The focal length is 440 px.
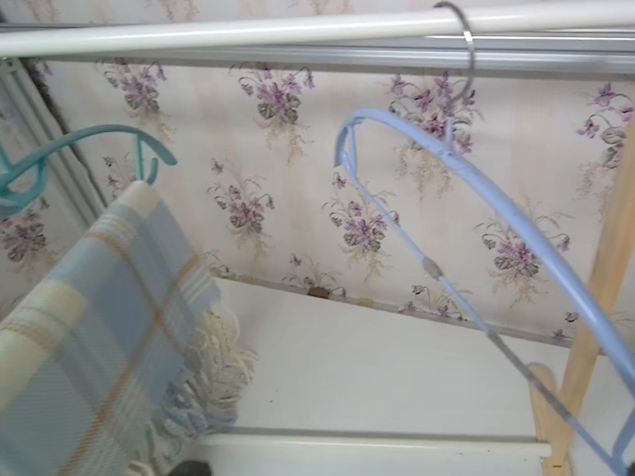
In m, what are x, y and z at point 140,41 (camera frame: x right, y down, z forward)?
(-0.099, -0.107, 0.279)

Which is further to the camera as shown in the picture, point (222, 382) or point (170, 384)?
point (222, 382)

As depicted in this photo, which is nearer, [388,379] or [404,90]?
[404,90]

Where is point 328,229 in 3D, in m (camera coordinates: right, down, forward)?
(0.023, -0.013, 0.691)

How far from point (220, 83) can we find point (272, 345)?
35.6 cm

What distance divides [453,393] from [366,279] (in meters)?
0.226

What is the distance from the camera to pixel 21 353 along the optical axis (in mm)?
370

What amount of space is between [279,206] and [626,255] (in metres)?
0.523

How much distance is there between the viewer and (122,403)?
43.9 centimetres

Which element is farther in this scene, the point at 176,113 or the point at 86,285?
the point at 176,113

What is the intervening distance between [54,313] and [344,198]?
369 millimetres

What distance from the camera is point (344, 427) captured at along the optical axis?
0.553m

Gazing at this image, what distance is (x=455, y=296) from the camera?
2.054ft

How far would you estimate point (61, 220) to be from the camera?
88.1cm

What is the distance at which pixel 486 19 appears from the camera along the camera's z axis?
8.38 inches

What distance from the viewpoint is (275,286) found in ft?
2.686

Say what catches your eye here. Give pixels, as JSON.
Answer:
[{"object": "light-blue hanger", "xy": [553, 266]}]

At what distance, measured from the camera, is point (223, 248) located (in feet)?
2.711
